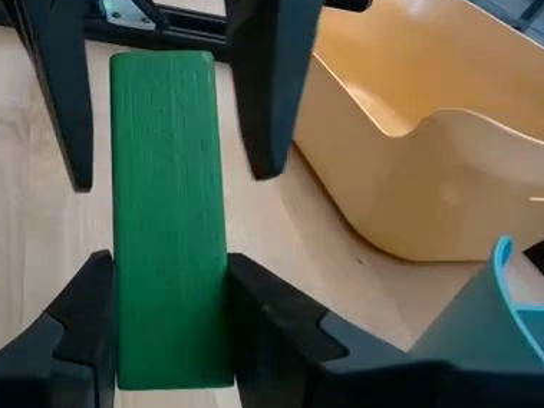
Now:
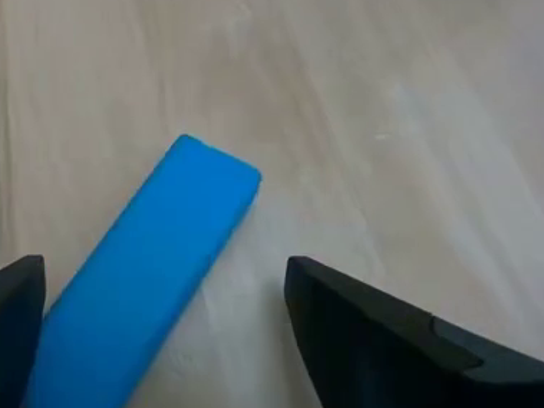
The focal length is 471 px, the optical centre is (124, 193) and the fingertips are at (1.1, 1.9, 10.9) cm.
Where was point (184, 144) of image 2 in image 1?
out of view
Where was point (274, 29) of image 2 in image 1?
[15, 250]
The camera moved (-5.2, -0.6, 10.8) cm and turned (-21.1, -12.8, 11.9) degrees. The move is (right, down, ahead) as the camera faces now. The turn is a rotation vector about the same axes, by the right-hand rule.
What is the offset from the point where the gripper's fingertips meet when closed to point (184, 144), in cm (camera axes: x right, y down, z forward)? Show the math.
Same point in image 1: out of view, so can't triangulate
Depth by eye ≈ 11.9 cm
Right of the camera = (x - centre x) × depth / focal length = (184 - 124) × 11.9 / 471 = 1.5 cm
Down from the camera = (y - centre y) × depth / focal length = (144 - 193) × 11.9 / 471 = -1.2 cm
From the fingertips = (right, down, depth) - fingertips = (1.5, -1.2, 11.9) - (1.1, 1.9, 10.9) = (0.4, -3.1, 1.0) cm
Between the fingers? no
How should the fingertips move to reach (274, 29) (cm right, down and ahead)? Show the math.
Same point in image 1: (15, 250)
Lens distortion: small
Without the rotation = (15, 250) rotated by (21.1, 12.8, -11.9) degrees = (117, 86)
Disparity in x = 117 - 274 = -157 px
Pixels from centre = 117 - 124 = -7 px
Depth = (focal length × move right - pixels from centre × move ahead) / disparity = (471 × (-5.2) - (-7) × 10.8) / (-157) = (-2449.2 - (-75.6)) / (-157) = -2373.6 / (-157) = 15.1 cm
Right of the camera = (x - centre x) × depth / focal length = (274 - 124) × 15.1 / 471 = 4.8 cm
Down from the camera = (y - centre y) × depth / focal length = (29 - 193) × 15.1 / 471 = -5.3 cm
From the fingertips = (right, down, depth) - fingertips = (4.8, -5.3, 15.1) - (1.1, 1.9, 10.9) = (3.7, -7.2, 4.2) cm
Between the fingers? no
